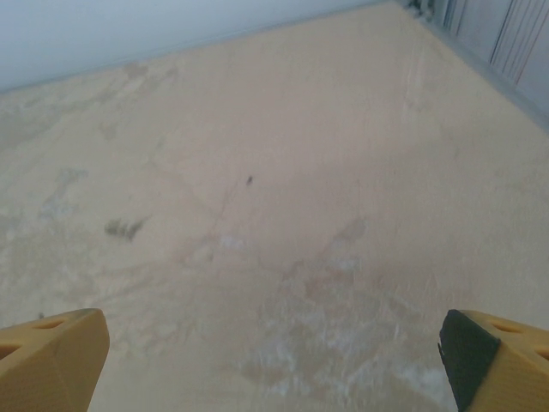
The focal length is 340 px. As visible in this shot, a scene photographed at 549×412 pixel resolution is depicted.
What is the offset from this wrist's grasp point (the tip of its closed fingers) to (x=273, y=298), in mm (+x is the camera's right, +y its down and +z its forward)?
(0, 21, 103)

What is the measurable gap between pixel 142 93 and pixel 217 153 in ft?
0.489

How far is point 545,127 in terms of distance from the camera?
25.2 cm

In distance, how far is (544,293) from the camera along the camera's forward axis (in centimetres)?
17.5

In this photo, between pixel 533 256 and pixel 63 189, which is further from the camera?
pixel 63 189

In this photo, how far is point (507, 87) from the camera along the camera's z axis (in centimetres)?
33.5

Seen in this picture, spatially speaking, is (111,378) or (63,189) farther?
(63,189)

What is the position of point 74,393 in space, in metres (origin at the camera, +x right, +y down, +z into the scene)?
(-0.048, 0.046, 0.080)

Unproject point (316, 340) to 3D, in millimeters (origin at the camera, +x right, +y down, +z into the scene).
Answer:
(23, 72, 178)

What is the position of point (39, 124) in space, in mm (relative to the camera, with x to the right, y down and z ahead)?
(-250, -85, 360)

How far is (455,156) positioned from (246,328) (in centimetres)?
18.9

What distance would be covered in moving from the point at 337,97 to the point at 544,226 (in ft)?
0.616

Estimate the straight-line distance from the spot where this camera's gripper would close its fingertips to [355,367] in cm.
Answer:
9.6

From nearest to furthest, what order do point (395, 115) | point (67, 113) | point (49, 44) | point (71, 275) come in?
point (71, 275)
point (395, 115)
point (67, 113)
point (49, 44)

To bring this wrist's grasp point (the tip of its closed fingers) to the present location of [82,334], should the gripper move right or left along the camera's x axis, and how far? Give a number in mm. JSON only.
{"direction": "left", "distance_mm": 48}

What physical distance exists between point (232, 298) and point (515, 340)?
151 millimetres

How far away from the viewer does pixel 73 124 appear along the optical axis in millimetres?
350

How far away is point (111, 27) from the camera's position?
0.479 metres

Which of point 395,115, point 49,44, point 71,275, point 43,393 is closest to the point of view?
point 43,393

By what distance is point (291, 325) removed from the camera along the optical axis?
185 millimetres

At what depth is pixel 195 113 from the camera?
0.328m

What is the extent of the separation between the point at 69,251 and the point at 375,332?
213 millimetres

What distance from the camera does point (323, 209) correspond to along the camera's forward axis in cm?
23.2

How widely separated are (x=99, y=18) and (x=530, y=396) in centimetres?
57.9

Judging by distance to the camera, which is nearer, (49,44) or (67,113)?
(67,113)

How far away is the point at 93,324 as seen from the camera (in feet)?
0.290

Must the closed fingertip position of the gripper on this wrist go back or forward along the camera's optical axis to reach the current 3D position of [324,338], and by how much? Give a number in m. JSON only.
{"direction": "forward", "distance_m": 0.084}
